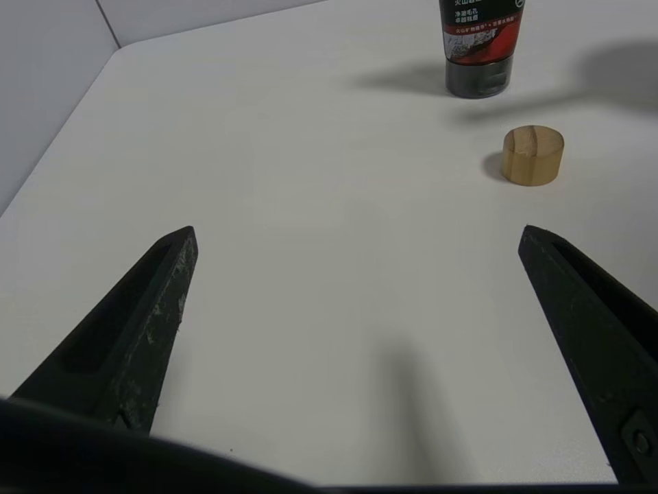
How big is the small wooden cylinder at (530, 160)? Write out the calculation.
Physical size ~ 3.6 cm
Edge pixels: (527, 186), (536, 125)
Apparent size = sqrt((536 - 527)**2 + (186 - 125)**2) = 62 px
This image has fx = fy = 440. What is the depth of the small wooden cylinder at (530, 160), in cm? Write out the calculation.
Distance from the camera = focal length * physical size / apparent size = 440 * 3.6 / 62 = 25.5 cm
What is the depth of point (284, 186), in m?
0.295
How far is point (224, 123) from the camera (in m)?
0.371
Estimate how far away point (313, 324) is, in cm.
21.6
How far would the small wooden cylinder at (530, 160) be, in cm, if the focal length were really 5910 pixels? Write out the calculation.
Distance from the camera = focal length * physical size / apparent size = 5910 * 3.6 / 62 = 343.2 cm
